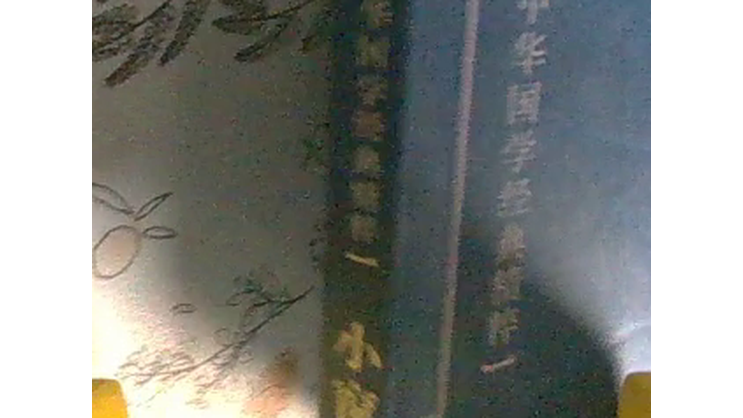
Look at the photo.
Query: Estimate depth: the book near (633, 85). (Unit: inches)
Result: 3.2
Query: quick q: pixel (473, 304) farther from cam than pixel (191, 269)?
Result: No.
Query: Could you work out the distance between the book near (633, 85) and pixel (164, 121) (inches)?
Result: 2.5
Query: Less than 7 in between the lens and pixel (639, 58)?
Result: Yes.
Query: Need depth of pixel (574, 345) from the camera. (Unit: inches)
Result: 3.5
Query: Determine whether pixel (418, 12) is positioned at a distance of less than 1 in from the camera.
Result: No.
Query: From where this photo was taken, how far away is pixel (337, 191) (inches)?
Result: 2.8
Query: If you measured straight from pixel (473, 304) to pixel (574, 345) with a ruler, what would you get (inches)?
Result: 0.7
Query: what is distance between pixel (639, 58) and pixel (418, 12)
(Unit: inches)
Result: 1.3
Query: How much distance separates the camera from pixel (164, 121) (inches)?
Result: 3.9
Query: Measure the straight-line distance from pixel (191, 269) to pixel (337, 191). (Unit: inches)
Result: 2.1
